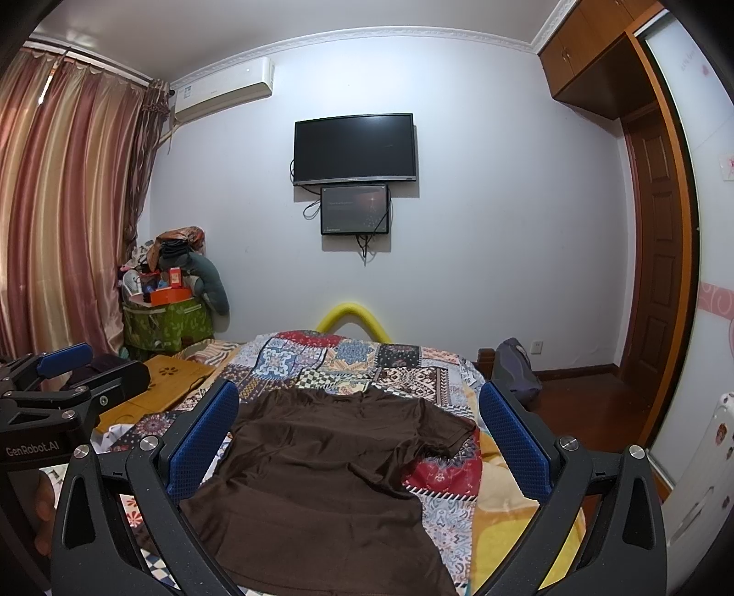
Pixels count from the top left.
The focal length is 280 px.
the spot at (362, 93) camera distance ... 1.46 m
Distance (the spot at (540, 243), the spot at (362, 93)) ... 1.50 m
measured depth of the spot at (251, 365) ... 0.88 m
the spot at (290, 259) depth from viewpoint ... 1.75 m
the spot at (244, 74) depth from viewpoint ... 1.38 m
